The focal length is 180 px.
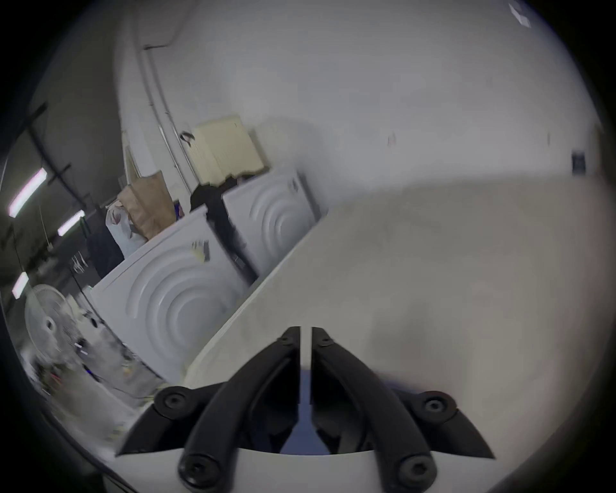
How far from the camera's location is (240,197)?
0.765 m

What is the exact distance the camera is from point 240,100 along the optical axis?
1057 mm

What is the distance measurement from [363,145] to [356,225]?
546mm

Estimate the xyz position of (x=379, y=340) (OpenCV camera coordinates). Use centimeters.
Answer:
(12.3, 16.2, 27.6)

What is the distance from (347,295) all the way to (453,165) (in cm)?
88.0

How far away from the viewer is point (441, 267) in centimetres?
33.0

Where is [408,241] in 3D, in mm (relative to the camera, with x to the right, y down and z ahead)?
(278, -15, 457)

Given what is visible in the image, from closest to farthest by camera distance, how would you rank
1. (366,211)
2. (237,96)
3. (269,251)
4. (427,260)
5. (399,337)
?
1. (399,337)
2. (427,260)
3. (366,211)
4. (269,251)
5. (237,96)

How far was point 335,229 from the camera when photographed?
73.2cm

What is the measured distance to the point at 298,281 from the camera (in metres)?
0.531

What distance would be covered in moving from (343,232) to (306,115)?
2.686 feet

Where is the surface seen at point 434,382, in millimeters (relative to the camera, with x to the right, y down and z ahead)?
(179, 191, 169)

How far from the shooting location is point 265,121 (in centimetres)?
109.6

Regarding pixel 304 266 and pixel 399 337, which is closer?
pixel 399 337

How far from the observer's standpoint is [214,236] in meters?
0.678

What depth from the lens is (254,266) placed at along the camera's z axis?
844 millimetres

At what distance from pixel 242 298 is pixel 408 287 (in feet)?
1.689

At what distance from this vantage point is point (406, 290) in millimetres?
335

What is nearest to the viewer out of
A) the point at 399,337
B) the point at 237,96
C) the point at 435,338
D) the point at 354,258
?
the point at 435,338

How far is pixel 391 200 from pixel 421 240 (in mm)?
379

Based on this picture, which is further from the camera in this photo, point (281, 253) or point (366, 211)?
point (281, 253)

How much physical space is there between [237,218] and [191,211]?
1.334 ft

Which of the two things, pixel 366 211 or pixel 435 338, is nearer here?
pixel 435 338
